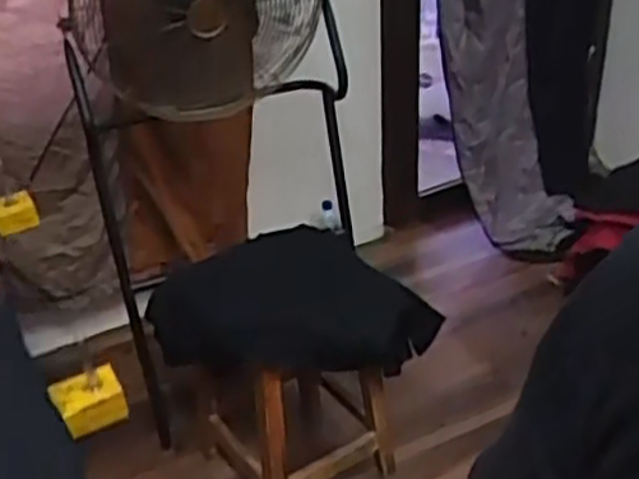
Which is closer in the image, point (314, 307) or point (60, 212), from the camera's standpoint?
point (314, 307)

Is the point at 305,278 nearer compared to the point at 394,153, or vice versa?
the point at 305,278

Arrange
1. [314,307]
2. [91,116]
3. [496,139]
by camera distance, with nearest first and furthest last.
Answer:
[314,307], [91,116], [496,139]

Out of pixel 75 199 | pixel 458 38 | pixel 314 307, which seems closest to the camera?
pixel 314 307

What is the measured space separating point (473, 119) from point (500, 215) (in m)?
0.345

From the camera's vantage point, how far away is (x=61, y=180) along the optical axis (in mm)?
1954

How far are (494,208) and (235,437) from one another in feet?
4.209

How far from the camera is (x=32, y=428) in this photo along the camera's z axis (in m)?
1.522

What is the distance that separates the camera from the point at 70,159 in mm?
1917

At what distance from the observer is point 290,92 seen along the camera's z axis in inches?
78.28

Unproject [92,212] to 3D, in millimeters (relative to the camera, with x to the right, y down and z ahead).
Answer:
(-547, -66, 2060)

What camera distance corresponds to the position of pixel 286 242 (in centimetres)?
170.0

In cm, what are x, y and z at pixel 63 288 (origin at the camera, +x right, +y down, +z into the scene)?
(-65.2, 12.5, 217.2)

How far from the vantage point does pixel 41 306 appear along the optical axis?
2.170 meters

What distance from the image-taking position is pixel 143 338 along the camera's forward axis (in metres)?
2.232

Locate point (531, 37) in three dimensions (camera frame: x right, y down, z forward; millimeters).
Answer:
(683, -652, 2784)

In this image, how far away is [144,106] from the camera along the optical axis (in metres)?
1.900

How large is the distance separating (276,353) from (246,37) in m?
0.889

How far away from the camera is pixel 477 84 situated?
275.2cm

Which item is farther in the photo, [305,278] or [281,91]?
[281,91]

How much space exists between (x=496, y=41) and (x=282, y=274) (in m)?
1.432

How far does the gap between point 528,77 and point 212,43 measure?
1.285m

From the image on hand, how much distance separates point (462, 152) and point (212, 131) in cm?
102.0
